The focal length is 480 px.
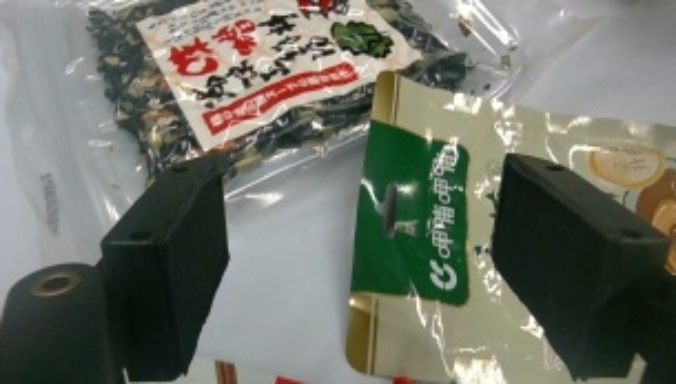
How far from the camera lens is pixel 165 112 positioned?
0.224m

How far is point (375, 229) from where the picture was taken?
0.630 ft

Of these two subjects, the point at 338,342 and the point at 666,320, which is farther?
the point at 338,342

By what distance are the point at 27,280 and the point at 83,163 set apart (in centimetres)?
15.5

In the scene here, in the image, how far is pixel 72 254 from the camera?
19.3cm

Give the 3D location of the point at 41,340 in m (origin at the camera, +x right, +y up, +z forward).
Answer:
(-0.039, -0.019, 0.061)

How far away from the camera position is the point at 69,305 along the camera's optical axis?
68 mm

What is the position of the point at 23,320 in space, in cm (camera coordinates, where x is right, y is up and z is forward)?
(-4.3, -1.8, 6.4)

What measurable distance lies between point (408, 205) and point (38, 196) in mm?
160

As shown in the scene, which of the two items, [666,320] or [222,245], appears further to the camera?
[222,245]

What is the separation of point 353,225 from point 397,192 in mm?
26

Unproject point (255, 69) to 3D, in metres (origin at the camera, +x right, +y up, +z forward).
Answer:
(-0.040, 0.060, 0.238)

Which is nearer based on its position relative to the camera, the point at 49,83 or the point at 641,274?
the point at 641,274

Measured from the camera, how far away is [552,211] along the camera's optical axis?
88 mm

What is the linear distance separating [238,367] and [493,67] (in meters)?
0.188

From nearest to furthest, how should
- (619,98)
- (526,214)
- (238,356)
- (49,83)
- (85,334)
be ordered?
(85,334) < (526,214) < (238,356) < (49,83) < (619,98)

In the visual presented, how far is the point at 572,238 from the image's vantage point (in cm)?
8.3

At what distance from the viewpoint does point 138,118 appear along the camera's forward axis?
222 millimetres

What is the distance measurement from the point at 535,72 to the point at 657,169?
0.090 meters

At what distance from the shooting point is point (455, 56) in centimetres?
25.1

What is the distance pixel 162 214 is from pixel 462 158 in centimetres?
15.9

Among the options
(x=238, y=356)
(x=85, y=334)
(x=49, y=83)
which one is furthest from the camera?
(x=49, y=83)

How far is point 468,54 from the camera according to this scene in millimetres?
254
